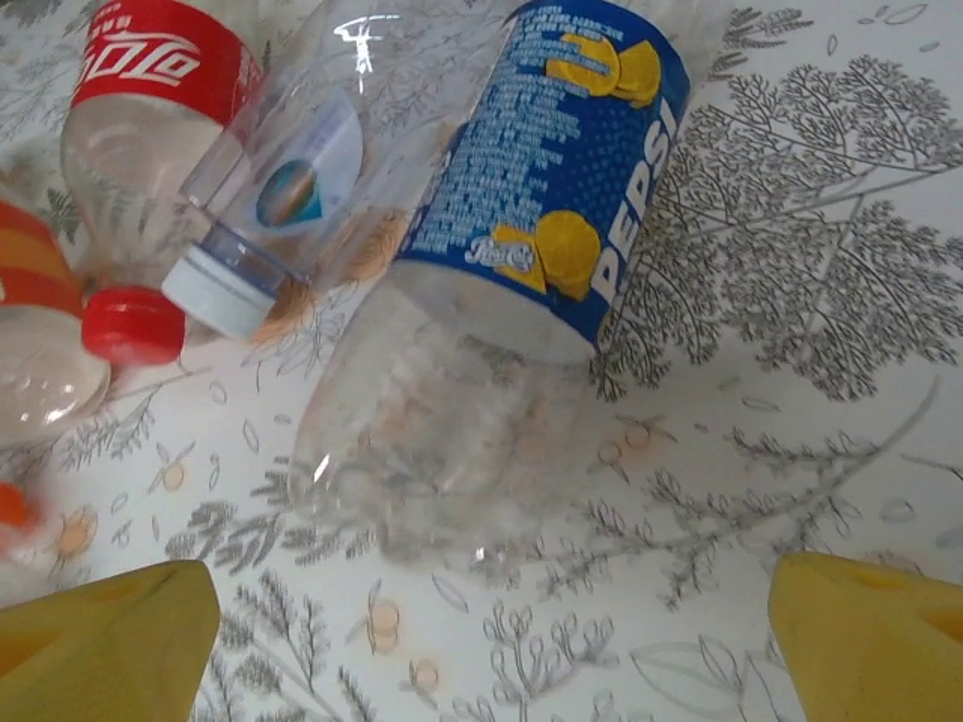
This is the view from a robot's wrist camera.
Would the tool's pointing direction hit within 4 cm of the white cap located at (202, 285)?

no

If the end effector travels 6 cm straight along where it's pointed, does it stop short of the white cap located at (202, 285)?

yes

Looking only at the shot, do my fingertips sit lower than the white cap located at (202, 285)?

yes

